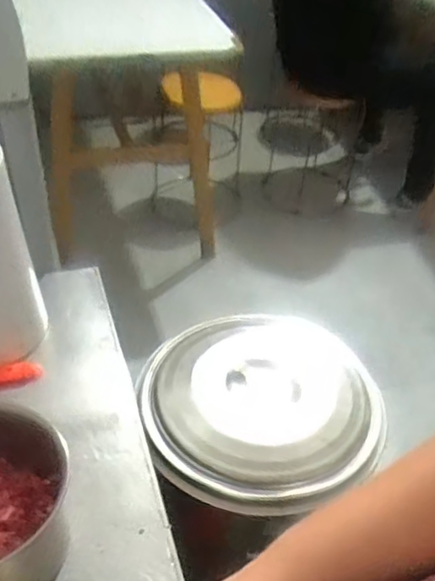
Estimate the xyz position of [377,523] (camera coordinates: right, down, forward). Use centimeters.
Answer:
(9.4, 13.6, 34.6)

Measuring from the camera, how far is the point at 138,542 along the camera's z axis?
60.3 centimetres

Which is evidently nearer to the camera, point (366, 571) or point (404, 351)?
point (366, 571)

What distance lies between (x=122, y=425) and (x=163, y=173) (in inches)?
76.20

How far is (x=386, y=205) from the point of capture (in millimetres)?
2683

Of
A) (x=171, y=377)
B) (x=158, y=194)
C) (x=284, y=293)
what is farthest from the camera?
(x=158, y=194)

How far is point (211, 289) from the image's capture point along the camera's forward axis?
212.1 centimetres

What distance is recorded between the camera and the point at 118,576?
0.574 meters

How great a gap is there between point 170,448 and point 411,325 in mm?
1370

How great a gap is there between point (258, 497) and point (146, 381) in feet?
0.862

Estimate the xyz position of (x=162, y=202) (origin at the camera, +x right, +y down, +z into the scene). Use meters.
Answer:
(-0.218, -0.340, 2.603)

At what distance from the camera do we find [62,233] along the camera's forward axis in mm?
2204

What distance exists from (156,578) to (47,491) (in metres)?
0.143

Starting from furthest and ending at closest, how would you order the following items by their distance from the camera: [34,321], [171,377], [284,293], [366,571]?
1. [284,293]
2. [171,377]
3. [34,321]
4. [366,571]

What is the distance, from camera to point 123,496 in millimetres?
639

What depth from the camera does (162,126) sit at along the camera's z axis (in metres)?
2.812

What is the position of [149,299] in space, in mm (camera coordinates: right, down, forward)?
(-227, 39, 2134)

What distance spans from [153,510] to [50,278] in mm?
410

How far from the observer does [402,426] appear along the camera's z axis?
1804mm

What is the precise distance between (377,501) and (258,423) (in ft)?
1.915

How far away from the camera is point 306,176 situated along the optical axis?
289.6cm

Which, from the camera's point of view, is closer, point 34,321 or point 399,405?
point 34,321

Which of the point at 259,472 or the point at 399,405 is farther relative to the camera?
the point at 399,405
